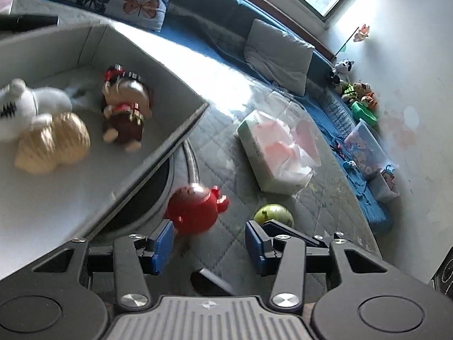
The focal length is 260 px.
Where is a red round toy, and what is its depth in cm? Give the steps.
Location: (195, 207)
Edges: (178, 188), (212, 225)
Apparent span = √((212 − 178)² + (225 − 188)²) = 50 px
Actual span ≈ 4.6 cm
Depth = focal length × actual span / apparent span = 260 × 4.6 / 50 = 23.9 cm
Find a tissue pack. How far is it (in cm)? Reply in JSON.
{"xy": [275, 151], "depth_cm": 35.8}
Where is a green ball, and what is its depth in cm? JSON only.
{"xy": [273, 214], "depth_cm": 28.2}
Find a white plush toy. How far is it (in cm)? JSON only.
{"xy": [9, 109], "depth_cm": 16.4}
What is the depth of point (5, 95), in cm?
16.3
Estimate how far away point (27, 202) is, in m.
0.18
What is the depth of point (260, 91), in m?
0.63
